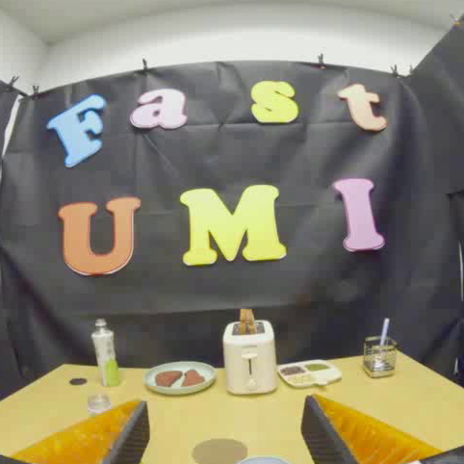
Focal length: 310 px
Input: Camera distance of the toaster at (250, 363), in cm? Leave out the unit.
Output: 69.1
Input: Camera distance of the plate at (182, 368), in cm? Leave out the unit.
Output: 87.8
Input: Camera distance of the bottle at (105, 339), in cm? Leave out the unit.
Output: 79.3
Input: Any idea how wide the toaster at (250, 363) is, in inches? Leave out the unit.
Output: 4.7
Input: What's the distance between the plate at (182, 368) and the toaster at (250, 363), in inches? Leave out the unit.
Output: 10.9
